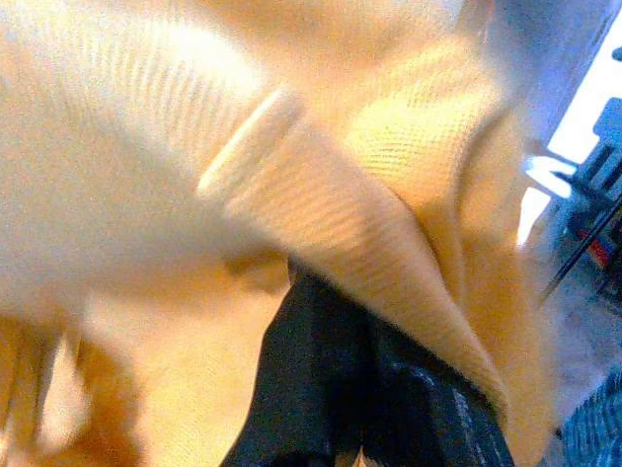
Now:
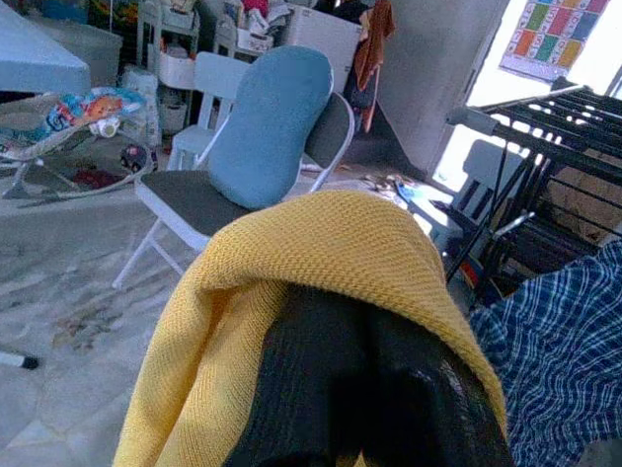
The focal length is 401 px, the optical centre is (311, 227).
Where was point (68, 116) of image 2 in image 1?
hidden
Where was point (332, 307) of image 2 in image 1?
on the gripper
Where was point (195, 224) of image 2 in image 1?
hidden
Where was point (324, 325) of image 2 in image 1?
on the gripper
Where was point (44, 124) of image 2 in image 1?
hidden
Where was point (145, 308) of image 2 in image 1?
hidden
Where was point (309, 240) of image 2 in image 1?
moved
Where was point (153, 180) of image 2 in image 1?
hidden
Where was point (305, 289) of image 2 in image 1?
on the gripper
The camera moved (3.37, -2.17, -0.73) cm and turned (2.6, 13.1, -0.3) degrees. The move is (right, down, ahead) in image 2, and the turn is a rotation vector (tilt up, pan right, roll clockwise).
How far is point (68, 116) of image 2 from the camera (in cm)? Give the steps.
Same point in image 1: hidden, so can't triangulate
Depth ~ 161.8 cm
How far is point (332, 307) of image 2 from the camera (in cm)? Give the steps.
Same point in image 1: it moves with the camera, so can't triangulate
Depth ~ 6.7 cm
